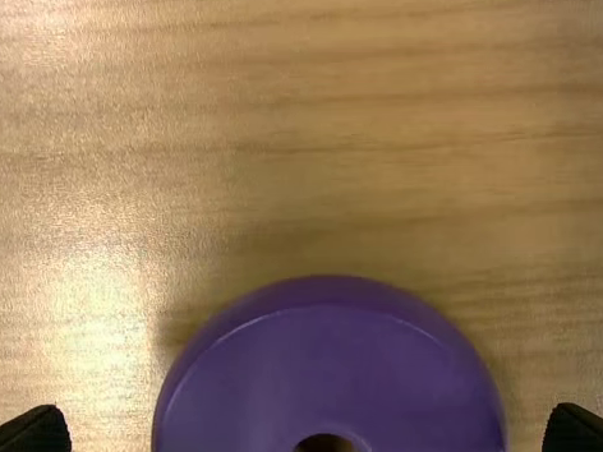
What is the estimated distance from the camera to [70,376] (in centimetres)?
12.4

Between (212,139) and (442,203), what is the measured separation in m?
0.05

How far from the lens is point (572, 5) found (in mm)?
107

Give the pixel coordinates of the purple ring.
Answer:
[330, 424]

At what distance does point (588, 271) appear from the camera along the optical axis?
0.11 m

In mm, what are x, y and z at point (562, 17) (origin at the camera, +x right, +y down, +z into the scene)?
(56, -45, 107)

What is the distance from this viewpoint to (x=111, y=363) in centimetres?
12.3

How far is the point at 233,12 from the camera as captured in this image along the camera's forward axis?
11.1cm

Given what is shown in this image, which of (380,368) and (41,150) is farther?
(41,150)

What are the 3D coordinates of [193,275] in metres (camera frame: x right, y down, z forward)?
(-0.026, 0.012, 0.119)

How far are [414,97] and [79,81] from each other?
0.249 feet

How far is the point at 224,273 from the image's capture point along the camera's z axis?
0.12m

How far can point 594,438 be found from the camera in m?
0.07

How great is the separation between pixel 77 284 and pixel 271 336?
0.180ft

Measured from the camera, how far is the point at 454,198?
0.371 ft

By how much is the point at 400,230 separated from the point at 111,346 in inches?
3.00

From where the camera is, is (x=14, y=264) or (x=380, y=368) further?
(x=14, y=264)
